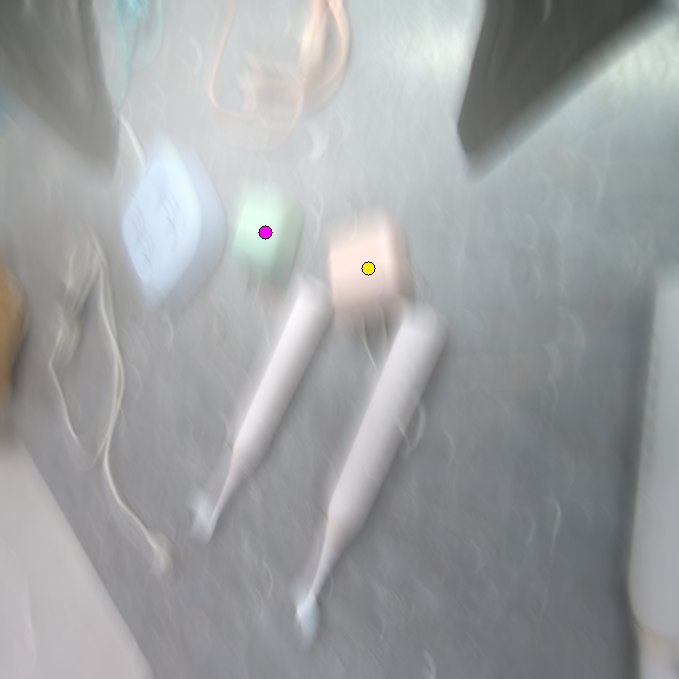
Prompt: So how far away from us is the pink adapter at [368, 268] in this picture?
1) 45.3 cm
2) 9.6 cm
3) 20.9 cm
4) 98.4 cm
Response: 3

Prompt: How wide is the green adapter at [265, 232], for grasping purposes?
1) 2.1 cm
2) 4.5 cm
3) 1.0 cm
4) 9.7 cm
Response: 2

